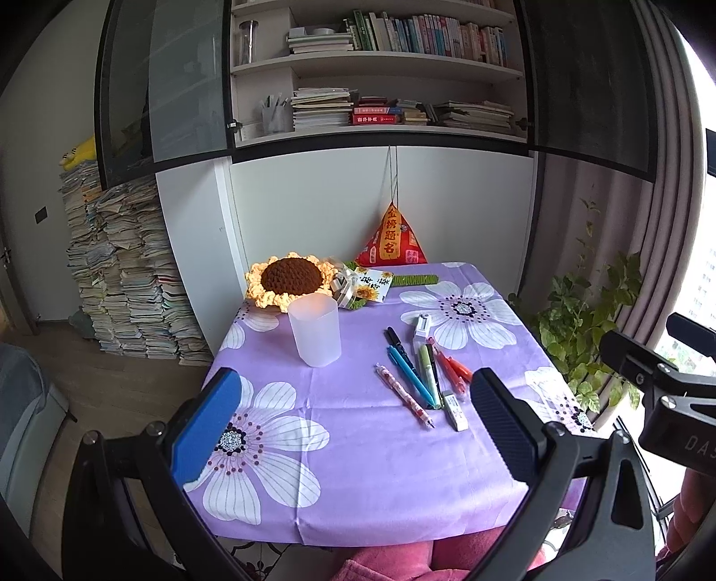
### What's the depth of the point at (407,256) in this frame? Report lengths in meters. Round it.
I'd estimate 0.74 m.

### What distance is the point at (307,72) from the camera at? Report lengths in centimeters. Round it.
It's about 75 cm away.

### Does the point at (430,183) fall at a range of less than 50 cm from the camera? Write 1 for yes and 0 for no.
0

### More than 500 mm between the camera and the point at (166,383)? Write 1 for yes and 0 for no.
1

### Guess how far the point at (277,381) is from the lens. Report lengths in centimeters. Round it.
It's 39 cm away.

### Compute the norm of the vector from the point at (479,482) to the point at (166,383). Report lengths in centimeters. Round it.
Around 129 cm, point to point.

